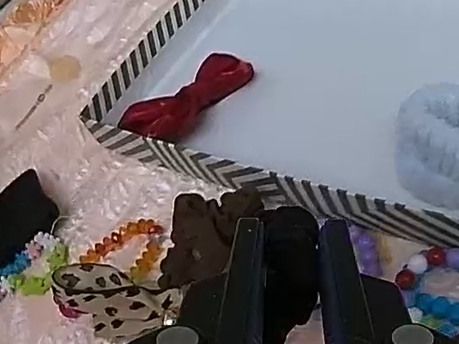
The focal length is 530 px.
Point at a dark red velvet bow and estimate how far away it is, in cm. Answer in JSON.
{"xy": [190, 95], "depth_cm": 37.1}
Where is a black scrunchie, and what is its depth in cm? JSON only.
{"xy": [293, 250], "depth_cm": 11.7}
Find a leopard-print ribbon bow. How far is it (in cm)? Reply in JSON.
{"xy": [113, 297], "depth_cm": 26.1}
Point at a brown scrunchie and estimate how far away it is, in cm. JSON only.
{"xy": [212, 232], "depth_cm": 26.2}
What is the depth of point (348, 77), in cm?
36.2
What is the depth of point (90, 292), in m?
0.26
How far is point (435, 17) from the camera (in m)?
0.38
